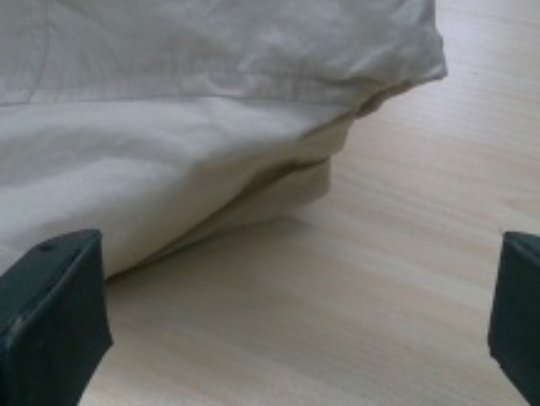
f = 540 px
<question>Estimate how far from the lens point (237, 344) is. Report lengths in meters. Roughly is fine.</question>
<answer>0.15 m</answer>
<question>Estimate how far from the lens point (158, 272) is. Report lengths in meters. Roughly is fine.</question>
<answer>0.17 m</answer>
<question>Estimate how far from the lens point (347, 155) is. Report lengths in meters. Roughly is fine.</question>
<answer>0.23 m</answer>
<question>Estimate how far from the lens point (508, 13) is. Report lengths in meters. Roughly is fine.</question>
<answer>0.39 m</answer>
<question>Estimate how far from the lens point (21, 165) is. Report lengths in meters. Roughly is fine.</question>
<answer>0.17 m</answer>
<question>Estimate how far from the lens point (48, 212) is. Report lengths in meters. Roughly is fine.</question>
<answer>0.16 m</answer>
